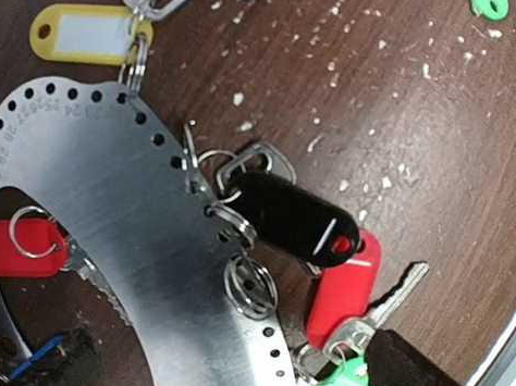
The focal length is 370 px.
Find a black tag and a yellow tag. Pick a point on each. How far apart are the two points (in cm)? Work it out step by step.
Black tag: at (291, 213), depth ~ 11.8 cm
Yellow tag: at (84, 34), depth ~ 12.0 cm
Offset across the image ~ 9.7 cm
Depth offset = 12.0 - 11.8 = 0.2 cm
Distance = sqrt(offset across the image**2 + depth offset**2) = sqrt(9.7**2 + 0.2**2) = 9.7 cm
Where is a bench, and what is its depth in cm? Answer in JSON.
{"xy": [383, 89], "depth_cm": 12.6}
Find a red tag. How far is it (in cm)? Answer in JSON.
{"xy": [345, 288], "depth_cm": 12.4}
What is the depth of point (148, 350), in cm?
12.3
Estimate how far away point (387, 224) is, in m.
0.127
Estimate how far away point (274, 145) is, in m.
0.125
